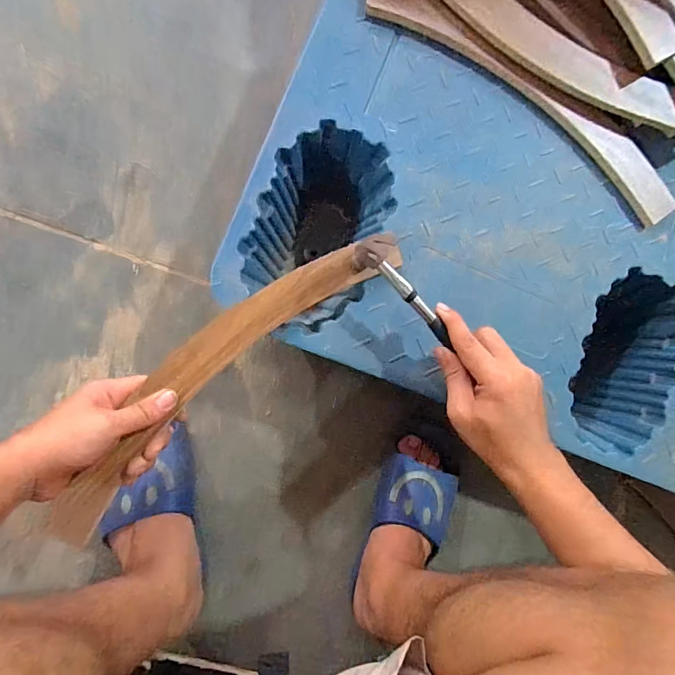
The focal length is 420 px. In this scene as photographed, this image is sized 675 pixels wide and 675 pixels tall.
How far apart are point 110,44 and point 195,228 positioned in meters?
0.26

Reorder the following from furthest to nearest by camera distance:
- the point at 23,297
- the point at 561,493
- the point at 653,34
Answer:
the point at 23,297, the point at 653,34, the point at 561,493

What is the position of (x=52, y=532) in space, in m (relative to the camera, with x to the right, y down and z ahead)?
(-0.361, 0.249, 0.557)

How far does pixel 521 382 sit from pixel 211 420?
40.6cm

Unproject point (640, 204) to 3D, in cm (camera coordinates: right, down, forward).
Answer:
(37.4, -16.3, 49.9)

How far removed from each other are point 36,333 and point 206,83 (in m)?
0.41

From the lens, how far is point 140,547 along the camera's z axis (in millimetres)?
479

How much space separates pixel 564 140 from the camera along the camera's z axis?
0.51 metres

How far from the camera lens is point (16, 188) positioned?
1.898 feet

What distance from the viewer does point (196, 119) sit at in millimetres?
600

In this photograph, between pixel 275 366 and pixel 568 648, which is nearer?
pixel 568 648

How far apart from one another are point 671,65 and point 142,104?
65.6 cm

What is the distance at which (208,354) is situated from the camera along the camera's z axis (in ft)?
1.43

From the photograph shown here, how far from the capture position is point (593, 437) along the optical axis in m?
0.53

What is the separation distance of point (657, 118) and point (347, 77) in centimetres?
36.1

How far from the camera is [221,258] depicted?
1.484ft

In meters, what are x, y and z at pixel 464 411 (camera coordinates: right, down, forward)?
(0.121, 0.070, 0.390)

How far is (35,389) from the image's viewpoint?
0.57 m

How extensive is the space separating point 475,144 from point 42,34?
0.58 metres

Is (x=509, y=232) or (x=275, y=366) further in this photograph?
(x=275, y=366)

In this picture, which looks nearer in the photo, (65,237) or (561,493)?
(561,493)

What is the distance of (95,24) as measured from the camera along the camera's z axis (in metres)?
0.59

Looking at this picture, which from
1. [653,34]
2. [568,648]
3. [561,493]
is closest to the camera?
[568,648]
